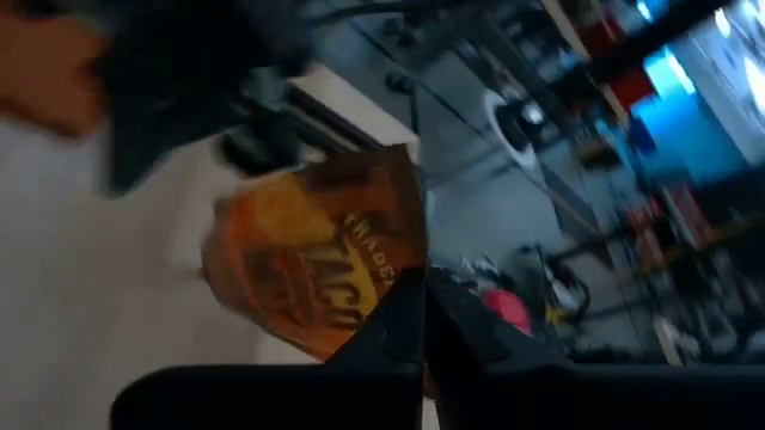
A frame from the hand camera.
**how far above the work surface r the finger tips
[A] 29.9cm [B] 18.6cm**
A

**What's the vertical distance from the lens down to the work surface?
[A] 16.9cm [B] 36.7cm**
B

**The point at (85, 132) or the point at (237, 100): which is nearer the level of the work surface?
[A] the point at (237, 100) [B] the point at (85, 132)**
B

